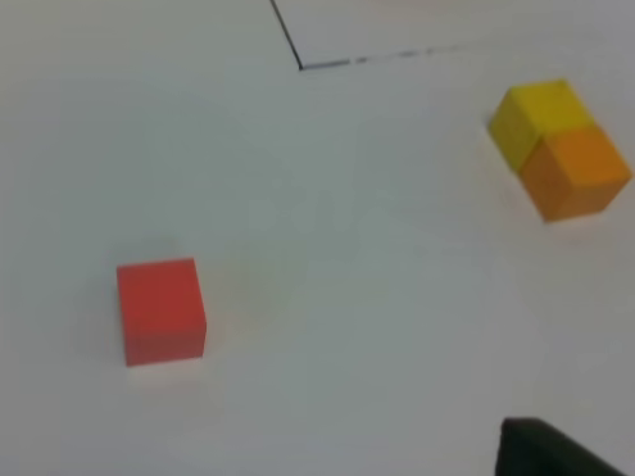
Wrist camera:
With the camera looking straight north, which compass direction, west or east, leads from the red block @ 160,294 toward the yellow block @ 534,112?
East.
To look directly at the orange block @ 576,172, should a person facing the camera head-on turn left or right?
Left.
If you stood in front of the camera looking at it, would the red block @ 160,294 be on your right?
Yes.
